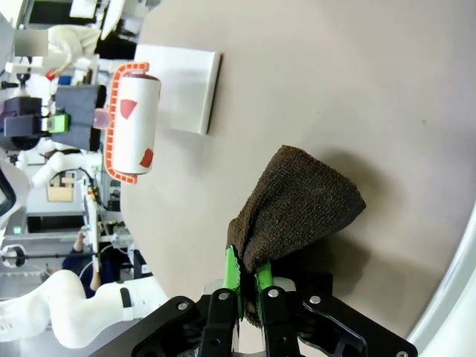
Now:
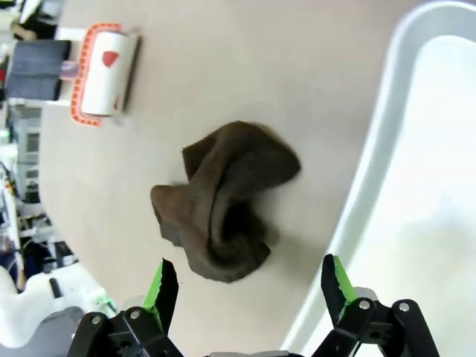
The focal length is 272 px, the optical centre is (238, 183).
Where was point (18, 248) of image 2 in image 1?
[95, 251]
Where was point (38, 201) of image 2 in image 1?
[119, 210]
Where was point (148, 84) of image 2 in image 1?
[231, 104]
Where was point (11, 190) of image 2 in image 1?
[93, 196]
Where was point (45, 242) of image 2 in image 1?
[125, 249]
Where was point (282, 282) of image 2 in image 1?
hidden
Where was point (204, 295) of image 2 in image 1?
hidden
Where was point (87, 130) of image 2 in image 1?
[169, 148]
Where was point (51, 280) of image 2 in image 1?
[122, 289]
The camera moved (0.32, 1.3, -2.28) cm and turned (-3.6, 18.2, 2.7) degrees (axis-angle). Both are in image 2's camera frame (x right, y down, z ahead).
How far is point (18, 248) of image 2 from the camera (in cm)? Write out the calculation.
Same point in image 1: (95, 251)
Lens distortion: too large to triangulate
Depth by eye ≈ 157.6 cm
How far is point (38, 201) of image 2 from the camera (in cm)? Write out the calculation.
Same point in image 1: (119, 210)
Lens distortion: too large to triangulate
Depth by eye ≈ 167.3 cm
